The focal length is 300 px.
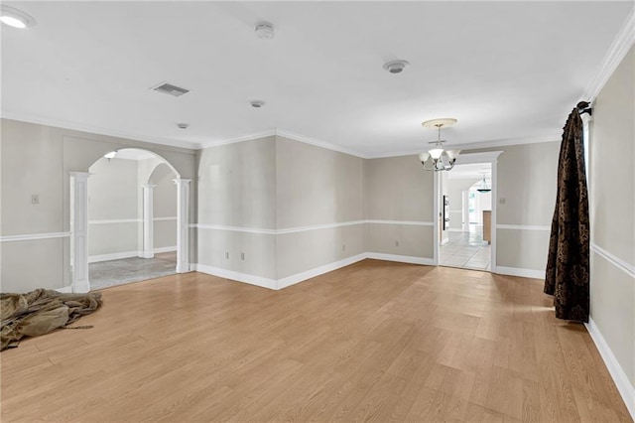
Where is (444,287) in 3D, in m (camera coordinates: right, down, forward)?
(2.06, 1.24, 4.93)

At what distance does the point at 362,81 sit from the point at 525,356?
293 centimetres

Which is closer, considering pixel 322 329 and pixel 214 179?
pixel 322 329

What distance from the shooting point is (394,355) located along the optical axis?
276 centimetres

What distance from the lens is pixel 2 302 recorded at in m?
3.58

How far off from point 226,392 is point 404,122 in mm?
3904

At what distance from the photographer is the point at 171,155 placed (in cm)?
582

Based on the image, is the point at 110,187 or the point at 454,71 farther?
the point at 110,187

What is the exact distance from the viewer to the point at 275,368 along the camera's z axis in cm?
255

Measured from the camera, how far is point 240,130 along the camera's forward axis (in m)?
4.89

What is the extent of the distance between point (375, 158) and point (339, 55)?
5096 mm

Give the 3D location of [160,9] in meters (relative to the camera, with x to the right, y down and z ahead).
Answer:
(-0.93, -1.20, 1.80)

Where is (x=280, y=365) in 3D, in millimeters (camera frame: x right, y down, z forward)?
(-320, 1326, 2604)

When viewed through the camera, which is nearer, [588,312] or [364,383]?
[364,383]

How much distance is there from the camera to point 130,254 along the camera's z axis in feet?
25.5

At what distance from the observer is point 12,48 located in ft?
7.45

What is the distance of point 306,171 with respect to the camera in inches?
215

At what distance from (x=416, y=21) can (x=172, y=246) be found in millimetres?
8465

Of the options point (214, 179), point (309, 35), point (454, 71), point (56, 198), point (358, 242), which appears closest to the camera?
point (309, 35)

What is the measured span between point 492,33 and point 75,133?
17.8 feet

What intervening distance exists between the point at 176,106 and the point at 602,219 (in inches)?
181

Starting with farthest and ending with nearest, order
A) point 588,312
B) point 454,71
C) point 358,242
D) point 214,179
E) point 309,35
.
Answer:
point 358,242 → point 214,179 → point 588,312 → point 454,71 → point 309,35

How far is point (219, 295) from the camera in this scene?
15.0 ft
